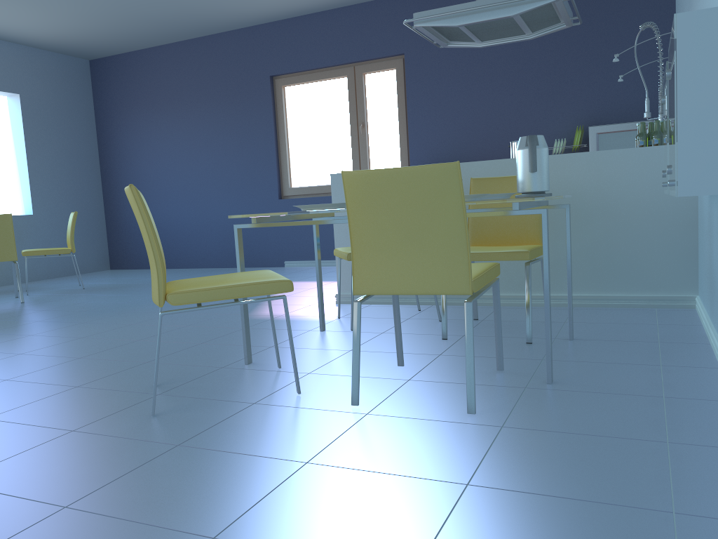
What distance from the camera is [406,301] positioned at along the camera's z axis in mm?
3667

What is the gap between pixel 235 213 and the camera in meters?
6.76

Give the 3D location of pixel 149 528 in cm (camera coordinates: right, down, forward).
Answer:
(-41, 50, 121)

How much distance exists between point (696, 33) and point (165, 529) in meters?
1.64

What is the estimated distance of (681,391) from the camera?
5.97ft

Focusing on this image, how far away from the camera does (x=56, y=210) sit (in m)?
6.94

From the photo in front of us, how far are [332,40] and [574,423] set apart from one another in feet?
17.1

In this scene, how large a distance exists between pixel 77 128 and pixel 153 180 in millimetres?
1089

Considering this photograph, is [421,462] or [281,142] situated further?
[281,142]

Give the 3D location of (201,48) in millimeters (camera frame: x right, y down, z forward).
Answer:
(-1694, -2374, 6693)

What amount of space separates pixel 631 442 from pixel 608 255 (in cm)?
188

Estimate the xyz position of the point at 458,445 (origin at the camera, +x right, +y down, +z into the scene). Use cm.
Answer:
(24, 43, 152)

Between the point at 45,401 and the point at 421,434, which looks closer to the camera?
the point at 421,434

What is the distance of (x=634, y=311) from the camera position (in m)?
3.05

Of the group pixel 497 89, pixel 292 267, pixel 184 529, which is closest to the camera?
pixel 184 529

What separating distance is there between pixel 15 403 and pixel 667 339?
2421 mm

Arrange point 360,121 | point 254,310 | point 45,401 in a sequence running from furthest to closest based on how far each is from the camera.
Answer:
1. point 360,121
2. point 254,310
3. point 45,401

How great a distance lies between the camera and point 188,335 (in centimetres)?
312

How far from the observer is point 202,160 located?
6.86m

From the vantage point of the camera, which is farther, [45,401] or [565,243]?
[565,243]

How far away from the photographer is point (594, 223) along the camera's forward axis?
126 inches

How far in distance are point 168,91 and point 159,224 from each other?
150 centimetres

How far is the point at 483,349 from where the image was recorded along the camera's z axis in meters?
2.48
